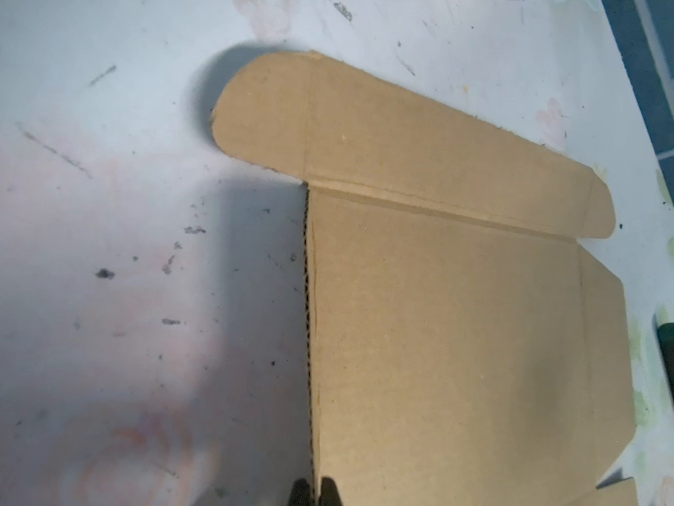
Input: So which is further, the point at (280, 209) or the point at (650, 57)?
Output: The point at (650, 57).
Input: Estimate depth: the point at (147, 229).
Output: ~94 mm.
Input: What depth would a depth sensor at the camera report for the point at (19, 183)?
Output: ~80 mm.
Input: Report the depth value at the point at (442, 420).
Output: ~136 mm.
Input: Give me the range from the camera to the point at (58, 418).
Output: ~74 mm.
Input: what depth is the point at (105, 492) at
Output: ~75 mm.
